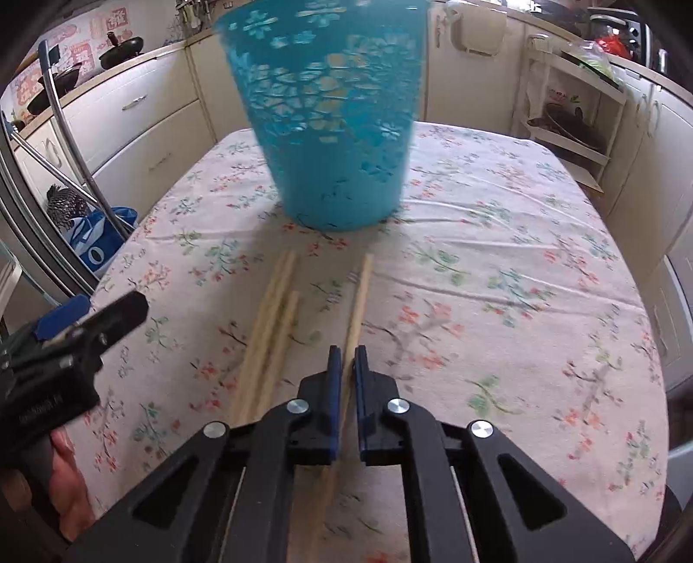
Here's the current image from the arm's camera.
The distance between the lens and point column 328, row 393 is 90 millimeters.
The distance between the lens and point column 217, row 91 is 952 millimeters.
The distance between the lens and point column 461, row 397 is 114 millimeters.
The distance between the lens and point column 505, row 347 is 126 millimeters.
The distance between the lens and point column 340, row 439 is 108 millimeters.
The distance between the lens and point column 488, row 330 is 134 millimeters.
